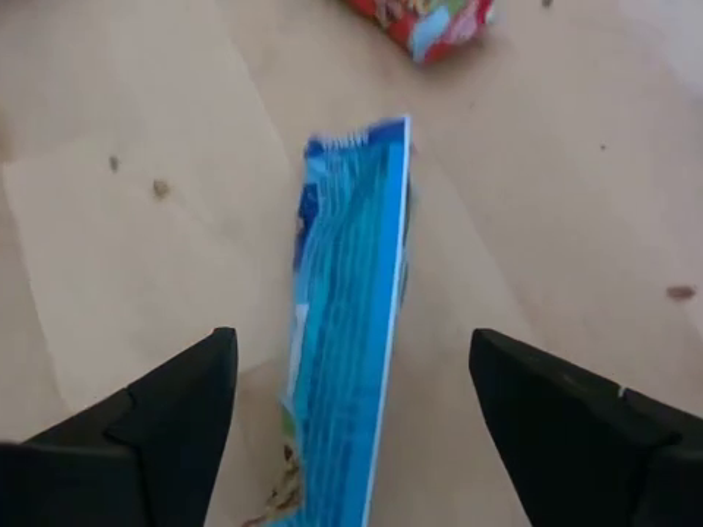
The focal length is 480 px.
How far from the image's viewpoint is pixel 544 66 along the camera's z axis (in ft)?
0.586

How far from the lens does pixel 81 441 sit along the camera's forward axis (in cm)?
5.4

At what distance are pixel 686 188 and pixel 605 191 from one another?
28 millimetres

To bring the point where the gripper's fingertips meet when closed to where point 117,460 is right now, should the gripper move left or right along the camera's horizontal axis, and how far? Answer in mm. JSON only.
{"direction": "left", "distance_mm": 27}

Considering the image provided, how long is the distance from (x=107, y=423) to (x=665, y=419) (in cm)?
7.5

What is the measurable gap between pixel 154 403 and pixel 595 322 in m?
0.135

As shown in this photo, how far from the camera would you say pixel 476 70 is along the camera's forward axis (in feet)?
0.577

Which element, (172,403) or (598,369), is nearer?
(172,403)

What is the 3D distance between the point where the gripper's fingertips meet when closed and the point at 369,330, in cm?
1.1

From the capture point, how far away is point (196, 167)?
156 mm

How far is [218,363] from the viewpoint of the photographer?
8.5 centimetres

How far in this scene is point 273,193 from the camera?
0.511 feet

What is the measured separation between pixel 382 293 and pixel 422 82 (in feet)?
0.294

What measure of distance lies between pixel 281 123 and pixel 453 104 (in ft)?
0.200

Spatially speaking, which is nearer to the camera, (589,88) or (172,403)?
(172,403)

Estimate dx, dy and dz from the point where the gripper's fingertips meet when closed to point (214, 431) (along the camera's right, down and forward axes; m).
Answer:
(-0.026, 0.012, -0.025)

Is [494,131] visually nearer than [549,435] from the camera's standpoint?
No

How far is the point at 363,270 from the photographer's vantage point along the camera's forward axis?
0.414ft

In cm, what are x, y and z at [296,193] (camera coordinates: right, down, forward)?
(-1.9, -2.3, 15.7)

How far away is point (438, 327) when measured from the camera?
0.486ft

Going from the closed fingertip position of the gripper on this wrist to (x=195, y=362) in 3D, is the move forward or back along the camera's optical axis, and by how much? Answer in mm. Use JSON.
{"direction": "back", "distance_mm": 28}

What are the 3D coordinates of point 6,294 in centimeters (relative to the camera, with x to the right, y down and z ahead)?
(-10.9, 1.0, 13.9)

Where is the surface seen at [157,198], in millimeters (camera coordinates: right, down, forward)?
(-65, -22, 152)

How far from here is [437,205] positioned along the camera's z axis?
0.160 m

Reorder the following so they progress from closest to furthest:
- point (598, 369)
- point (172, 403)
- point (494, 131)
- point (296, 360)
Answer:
1. point (172, 403)
2. point (296, 360)
3. point (598, 369)
4. point (494, 131)

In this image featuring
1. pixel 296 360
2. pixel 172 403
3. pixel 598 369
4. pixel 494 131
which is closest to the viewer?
pixel 172 403

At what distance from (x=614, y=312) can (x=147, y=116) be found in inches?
6.58
